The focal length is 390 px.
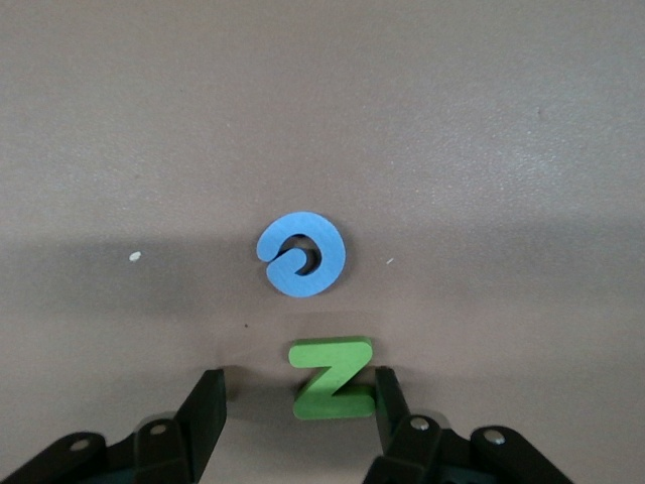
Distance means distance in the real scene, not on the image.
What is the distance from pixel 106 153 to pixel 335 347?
0.381 ft

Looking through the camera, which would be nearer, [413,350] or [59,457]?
[59,457]

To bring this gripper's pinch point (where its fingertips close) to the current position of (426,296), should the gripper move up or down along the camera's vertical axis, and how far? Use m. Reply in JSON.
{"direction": "up", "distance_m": 0.039}

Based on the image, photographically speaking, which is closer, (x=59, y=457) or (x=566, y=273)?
(x=59, y=457)

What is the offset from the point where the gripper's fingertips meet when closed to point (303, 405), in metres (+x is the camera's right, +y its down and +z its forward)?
(0.003, 0.003, -0.013)

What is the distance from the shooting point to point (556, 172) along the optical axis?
5.74 inches

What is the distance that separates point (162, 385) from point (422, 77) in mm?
158

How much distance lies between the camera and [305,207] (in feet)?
0.493

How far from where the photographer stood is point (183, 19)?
5.76 inches

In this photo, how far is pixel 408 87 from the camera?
145mm

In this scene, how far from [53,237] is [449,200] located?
0.514 ft

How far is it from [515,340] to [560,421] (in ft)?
0.124

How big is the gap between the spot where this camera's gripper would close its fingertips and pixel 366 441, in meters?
0.035

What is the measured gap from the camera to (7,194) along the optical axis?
0.154m

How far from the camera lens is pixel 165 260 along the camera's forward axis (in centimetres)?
15.4

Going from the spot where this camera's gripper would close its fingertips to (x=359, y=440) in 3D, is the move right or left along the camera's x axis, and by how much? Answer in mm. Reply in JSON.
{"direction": "right", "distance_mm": 25}

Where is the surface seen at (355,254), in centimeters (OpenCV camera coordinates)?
(1.2, 0.4, 15.1)

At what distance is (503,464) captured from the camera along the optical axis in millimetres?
93

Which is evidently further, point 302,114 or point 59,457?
point 302,114

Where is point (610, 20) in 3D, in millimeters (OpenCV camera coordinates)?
(104, -81, 141)

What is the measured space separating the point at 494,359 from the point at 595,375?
40 millimetres

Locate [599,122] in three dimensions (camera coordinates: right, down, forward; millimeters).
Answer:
(102, -45, 144)

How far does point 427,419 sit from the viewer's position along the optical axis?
4.44 inches

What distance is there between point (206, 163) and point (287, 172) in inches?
1.25

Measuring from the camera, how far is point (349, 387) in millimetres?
154
